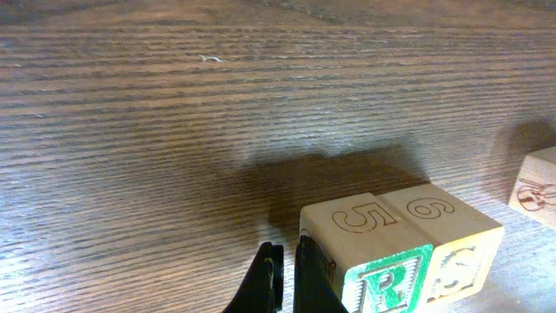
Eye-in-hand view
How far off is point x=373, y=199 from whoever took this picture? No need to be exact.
Roughly 0.10 m
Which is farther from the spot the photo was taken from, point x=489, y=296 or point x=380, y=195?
Point x=489, y=296
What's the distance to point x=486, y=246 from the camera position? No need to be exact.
Roughly 0.09 m
